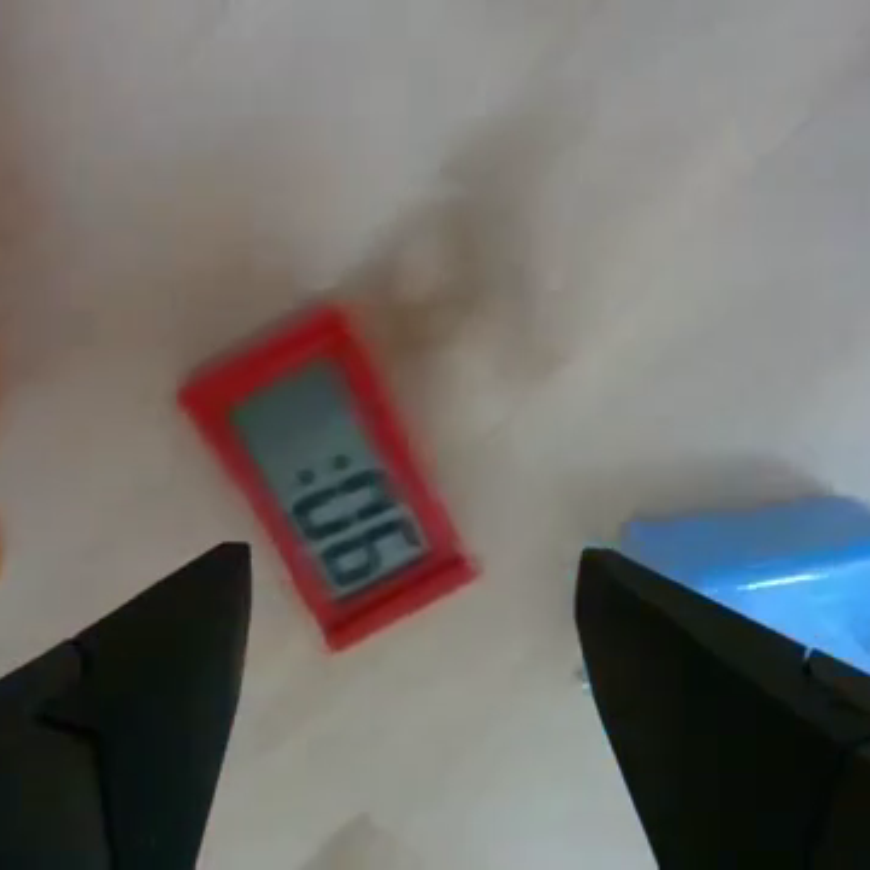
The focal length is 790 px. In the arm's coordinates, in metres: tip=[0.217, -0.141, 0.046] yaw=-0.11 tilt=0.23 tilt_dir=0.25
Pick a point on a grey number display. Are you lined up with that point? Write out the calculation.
Grey number display: at (327, 474)
Going straight down, the gripper lands at: (339, 477)
Error right in the picture ≈ -0.002 m
Error up in the picture ≈ 0.001 m
Picture right, in the arm's axes = (cos(yaw), sin(yaw)) = (cos(-0.11), sin(-0.11)) = (0.994, -0.110)
Picture up, in the arm's axes = (-sin(yaw), cos(yaw)) = (0.110, 0.994)
Move = error right · picture right + error up · picture up = -0.002 · (0.994, -0.110) + 0.001 · (0.110, 0.994) = (-0.002, 0.001) m
Target = tip + move = (0.217, -0.141) + (-0.002, 0.001) = (0.215, -0.140) m
Distance to move = √((-0.002)² + 0.001²) = 0.002 m
Lined up (within 0.02 m)? 0.002 < 0.02, so yes
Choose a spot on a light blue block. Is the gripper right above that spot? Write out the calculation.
Light blue block: at (779, 569)
Going straight down, the gripper lands at: (339, 477)
Error right in the picture ≈ 0.091 m
Error up in the picture ≈ -0.021 m
Picture right, in the arm's axes = (cos(yaw), sin(yaw)) = (cos(-0.11), sin(-0.11)) = (0.994, -0.110)
Picture up, in the arm's axes = (-sin(yaw), cos(yaw)) = (0.110, 0.994)
Move = error right · picture right + error up · picture up = 0.091 · (0.994, -0.110) + (-0.021) · (0.110, 0.994) = (0.088, -0.031) m
Target = tip + move = (0.217, -0.141) + (0.088, -0.031) = (0.305, -0.172) m
Distance to move = √(0.088² + (-0.031)²) = 0.093 m
Lined up (within 0.02 m)? 0.093 ≥ 0.02, so no
